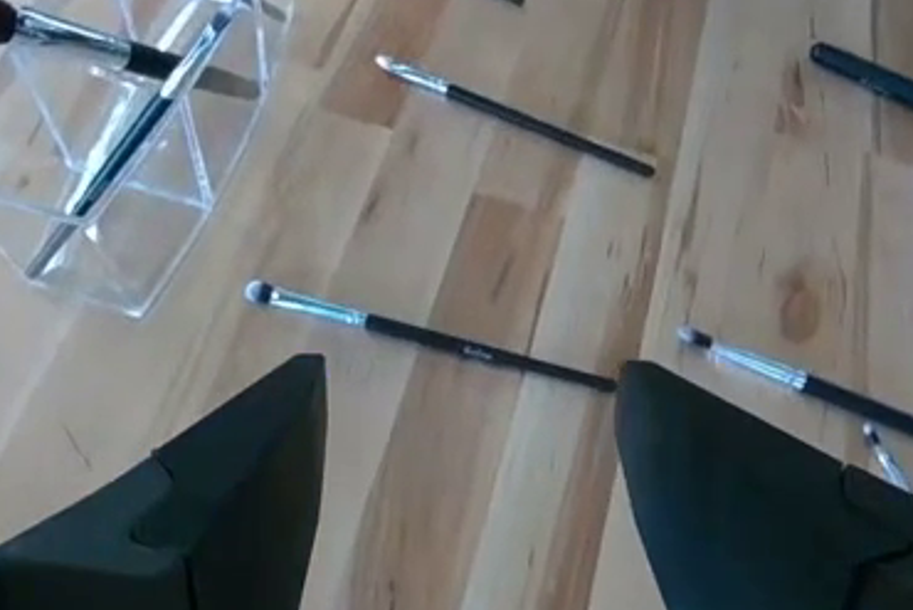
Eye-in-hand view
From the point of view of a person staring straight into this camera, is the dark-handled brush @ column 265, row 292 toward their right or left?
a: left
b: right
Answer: b: right
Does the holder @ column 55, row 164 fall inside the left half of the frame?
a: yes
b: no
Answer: a: yes
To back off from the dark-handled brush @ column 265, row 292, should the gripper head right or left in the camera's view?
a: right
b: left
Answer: a: right
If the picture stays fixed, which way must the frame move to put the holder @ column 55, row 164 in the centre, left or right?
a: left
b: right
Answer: a: left
